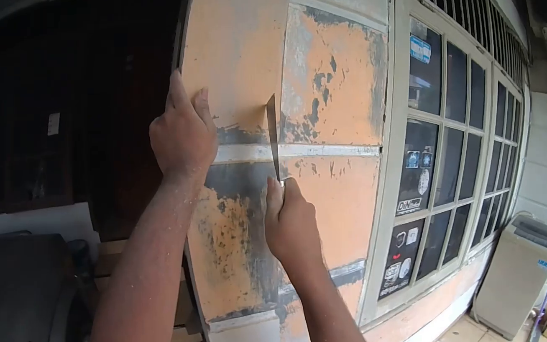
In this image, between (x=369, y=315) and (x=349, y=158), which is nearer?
(x=349, y=158)

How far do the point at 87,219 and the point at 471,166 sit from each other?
9.333ft

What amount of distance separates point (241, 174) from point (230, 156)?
3.4 cm

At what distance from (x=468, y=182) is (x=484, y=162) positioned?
0.577ft

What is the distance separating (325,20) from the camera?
479 mm

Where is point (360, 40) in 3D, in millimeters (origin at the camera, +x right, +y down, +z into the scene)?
(190, -313, 522)

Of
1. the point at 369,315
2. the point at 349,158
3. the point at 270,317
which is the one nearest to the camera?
the point at 270,317

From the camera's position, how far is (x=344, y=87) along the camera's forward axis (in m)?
0.53

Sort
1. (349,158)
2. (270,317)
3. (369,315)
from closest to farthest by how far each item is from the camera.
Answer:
(270,317) < (349,158) < (369,315)

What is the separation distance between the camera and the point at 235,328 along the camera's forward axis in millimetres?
449

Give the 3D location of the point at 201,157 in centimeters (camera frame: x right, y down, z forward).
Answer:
(-9.5, -1.9, 32.8)

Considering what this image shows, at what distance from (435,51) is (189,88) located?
2.667 ft

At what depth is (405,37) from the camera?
592 mm

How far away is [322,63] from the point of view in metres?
0.50

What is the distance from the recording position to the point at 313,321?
29.9cm

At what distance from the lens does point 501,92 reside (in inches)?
37.78

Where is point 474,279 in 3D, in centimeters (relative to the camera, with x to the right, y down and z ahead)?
(146.0, 77.1, 132.4)

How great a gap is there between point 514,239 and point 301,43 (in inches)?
71.22

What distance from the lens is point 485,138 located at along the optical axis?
3.035ft

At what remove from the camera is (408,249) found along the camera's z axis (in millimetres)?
805

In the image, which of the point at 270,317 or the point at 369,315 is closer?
the point at 270,317

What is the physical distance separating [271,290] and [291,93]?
1.266ft
